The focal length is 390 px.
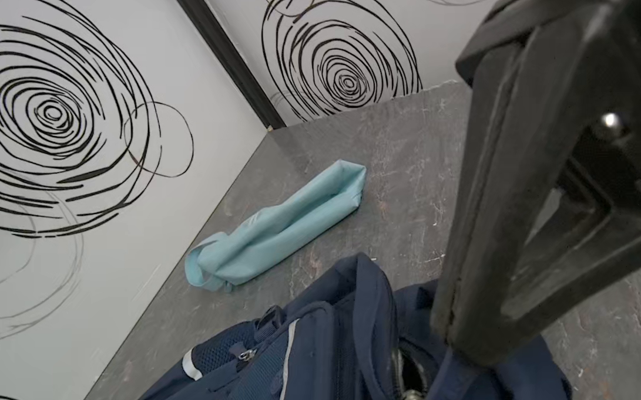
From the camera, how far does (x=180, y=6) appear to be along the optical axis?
834 millimetres

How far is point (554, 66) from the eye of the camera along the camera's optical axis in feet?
0.267

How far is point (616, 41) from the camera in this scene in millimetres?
75

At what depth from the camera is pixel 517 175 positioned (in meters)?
0.085

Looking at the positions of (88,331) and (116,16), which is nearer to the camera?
(88,331)

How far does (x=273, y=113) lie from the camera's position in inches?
36.95

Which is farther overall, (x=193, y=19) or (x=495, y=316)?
(x=193, y=19)

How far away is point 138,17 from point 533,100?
0.806 m

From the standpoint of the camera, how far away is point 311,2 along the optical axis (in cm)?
74.2

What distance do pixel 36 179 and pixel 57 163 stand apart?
0.034 meters

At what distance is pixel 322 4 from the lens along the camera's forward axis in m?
0.733

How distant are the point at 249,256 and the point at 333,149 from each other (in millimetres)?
249

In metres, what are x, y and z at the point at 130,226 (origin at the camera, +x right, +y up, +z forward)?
(-0.292, -0.046, 0.713)

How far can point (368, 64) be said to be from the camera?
2.516 ft

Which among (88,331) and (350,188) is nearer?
(350,188)

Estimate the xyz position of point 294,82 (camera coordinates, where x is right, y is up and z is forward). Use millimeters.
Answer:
(-43, 218, 876)

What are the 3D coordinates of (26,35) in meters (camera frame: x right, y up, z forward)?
(-0.377, 0.197, 0.658)

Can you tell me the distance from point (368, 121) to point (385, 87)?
0.115 metres

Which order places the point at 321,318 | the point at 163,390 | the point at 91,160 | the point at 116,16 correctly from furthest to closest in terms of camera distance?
the point at 116,16
the point at 91,160
the point at 163,390
the point at 321,318

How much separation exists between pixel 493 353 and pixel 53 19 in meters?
0.762

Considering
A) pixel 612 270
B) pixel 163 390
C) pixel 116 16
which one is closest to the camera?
pixel 612 270

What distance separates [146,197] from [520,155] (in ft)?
2.394

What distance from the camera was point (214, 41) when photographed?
2.822 ft
